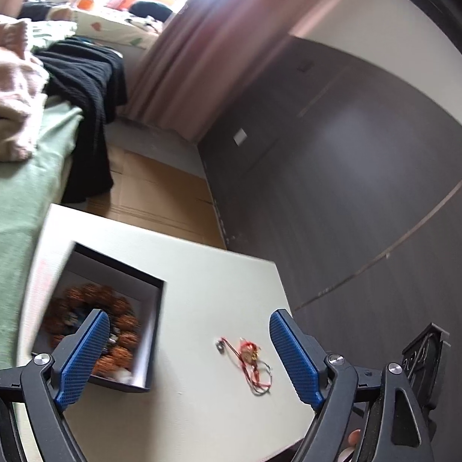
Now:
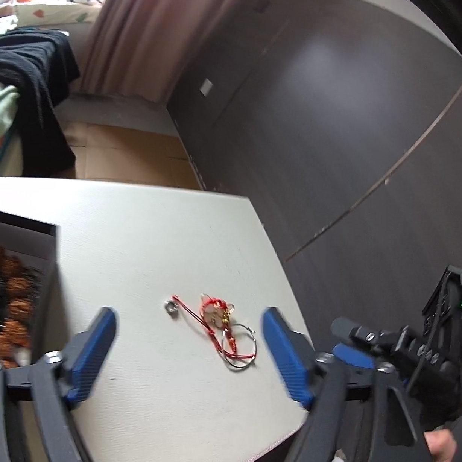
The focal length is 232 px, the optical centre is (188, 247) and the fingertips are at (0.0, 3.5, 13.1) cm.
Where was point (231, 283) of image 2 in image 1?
[260, 331]
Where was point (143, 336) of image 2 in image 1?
[201, 365]
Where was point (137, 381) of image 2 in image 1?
[195, 397]
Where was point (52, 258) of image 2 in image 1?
[155, 304]
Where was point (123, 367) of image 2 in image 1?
[186, 386]
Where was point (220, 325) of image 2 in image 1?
[250, 361]
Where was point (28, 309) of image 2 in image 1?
[136, 341]
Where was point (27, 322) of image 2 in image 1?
[133, 351]
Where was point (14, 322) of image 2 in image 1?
[124, 349]
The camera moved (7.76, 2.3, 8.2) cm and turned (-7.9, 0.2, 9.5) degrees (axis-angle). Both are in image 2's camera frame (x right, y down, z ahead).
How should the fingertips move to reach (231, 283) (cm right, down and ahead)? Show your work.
Same point in image 1: (260, 331)
Lens distortion: too large to triangulate
Depth by eye ~ 27.8 cm
Right of the camera ~ 5.4 cm
Down from the camera ~ 4.4 cm
From the fingertips = (right, down, depth) - fingertips = (5.4, 4.4, 27.8) - (0.0, 3.5, 13.1) = (5.4, 0.9, 14.7) cm
Would the fingertips close on that exact spot? no
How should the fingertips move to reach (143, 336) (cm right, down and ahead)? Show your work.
Same point in image 1: (201, 365)
Lens distortion: too large to triangulate
Depth by eye ~ 20.0 cm
Right of the camera ~ -4.1 cm
Down from the camera ~ 8.2 cm
From the fingertips = (right, down, depth) - fingertips = (-4.1, 8.2, 20.0) - (0.0, 3.5, 13.1) = (-4.1, 4.7, 6.9) cm
Would the fingertips close on that exact spot? no
